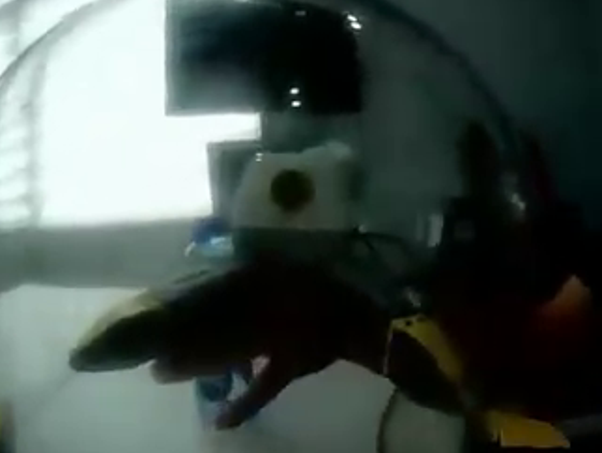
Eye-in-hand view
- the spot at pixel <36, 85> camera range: 141.6 cm.
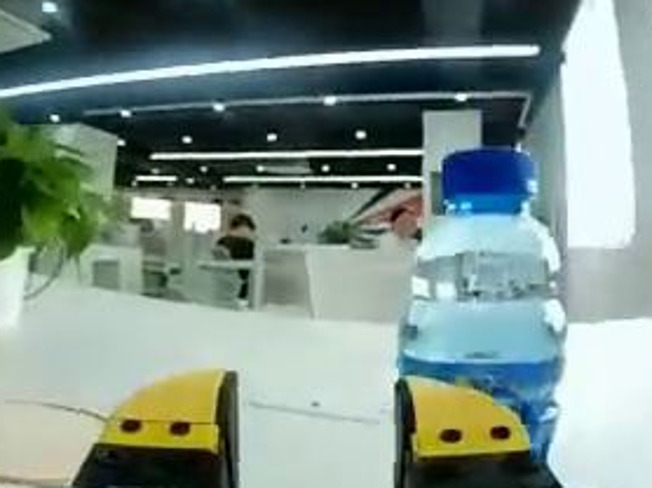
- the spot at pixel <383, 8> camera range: 335.8 cm.
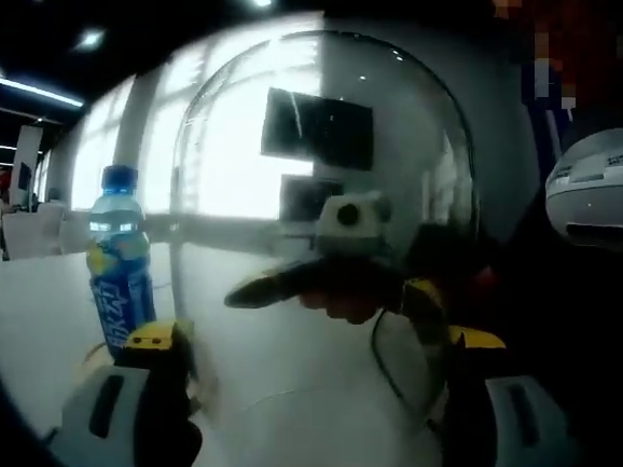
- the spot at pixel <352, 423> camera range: 15.4 cm.
